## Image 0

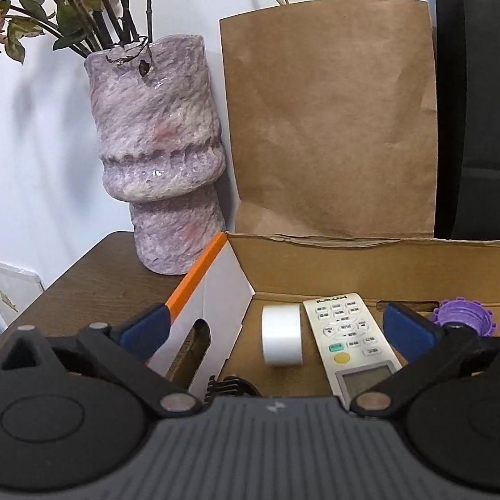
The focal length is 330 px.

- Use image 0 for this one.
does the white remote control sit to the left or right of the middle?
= right
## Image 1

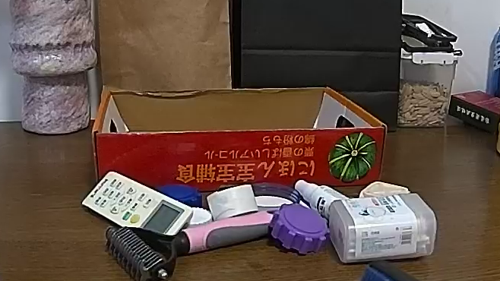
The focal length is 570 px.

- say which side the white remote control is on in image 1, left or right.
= left
